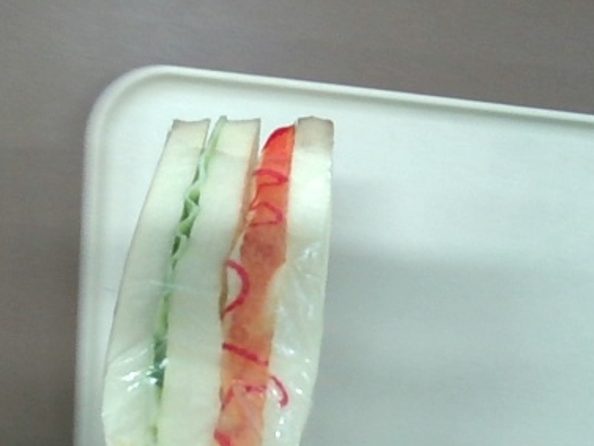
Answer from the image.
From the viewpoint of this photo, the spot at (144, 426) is 12 centimetres away.
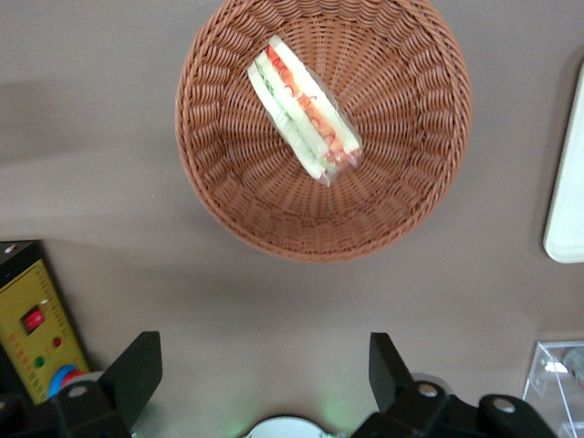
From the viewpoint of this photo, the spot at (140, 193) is 44 centimetres away.
